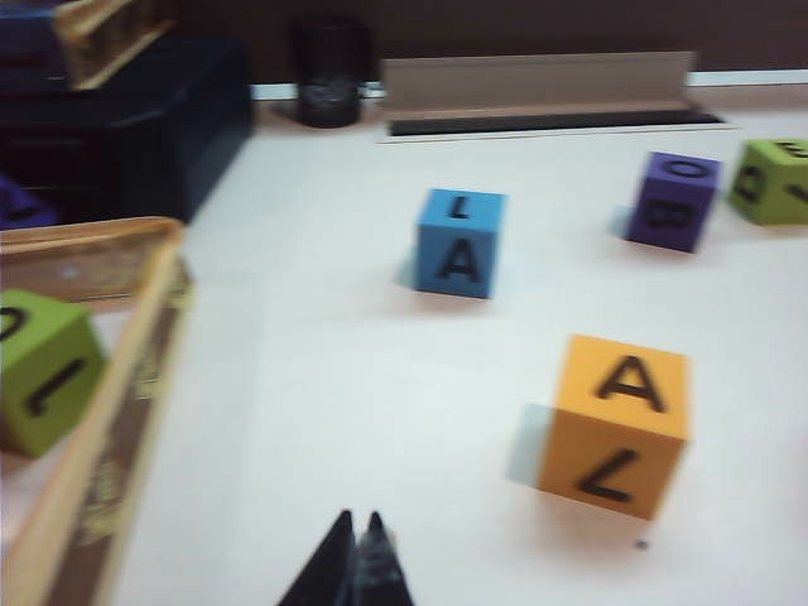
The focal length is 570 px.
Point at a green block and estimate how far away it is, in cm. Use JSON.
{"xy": [38, 374], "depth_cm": 25.0}
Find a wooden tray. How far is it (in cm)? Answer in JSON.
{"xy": [114, 365], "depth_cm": 24.4}
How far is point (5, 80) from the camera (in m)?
0.40
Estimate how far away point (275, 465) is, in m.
0.26
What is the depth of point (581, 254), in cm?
41.4
